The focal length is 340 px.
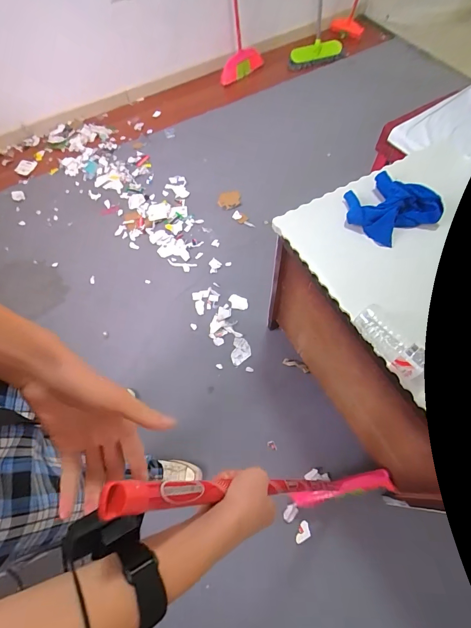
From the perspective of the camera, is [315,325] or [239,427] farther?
[239,427]

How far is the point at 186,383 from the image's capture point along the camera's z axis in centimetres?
134.9

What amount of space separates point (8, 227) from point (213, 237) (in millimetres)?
1079

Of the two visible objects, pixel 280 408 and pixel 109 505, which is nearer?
pixel 109 505

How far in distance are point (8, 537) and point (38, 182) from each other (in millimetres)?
1948

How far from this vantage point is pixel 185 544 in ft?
0.987

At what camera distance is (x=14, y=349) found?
0.988 feet

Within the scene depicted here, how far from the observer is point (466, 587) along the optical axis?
101.6 centimetres

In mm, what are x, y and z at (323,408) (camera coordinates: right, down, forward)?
(324, 345, 1232)

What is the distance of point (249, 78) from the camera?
7.439 feet

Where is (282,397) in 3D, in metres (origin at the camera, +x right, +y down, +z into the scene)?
(0.182, 0.321, 1.293)

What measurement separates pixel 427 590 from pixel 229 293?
125.0 centimetres

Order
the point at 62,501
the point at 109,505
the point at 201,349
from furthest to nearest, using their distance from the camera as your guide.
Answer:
the point at 201,349 > the point at 62,501 > the point at 109,505

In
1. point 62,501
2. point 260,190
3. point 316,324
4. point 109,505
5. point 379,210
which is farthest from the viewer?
point 260,190

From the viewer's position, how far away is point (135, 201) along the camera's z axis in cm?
180.3

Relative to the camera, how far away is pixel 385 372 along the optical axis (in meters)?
0.731

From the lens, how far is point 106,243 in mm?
1679

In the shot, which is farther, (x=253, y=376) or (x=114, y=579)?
(x=253, y=376)

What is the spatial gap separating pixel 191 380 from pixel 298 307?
55.1 cm

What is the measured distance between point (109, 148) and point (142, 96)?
20.41 inches

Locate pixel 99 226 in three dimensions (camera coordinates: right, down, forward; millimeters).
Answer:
(-690, -448, 1713)

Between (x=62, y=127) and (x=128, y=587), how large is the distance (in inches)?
94.97

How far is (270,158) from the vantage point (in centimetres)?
211.6
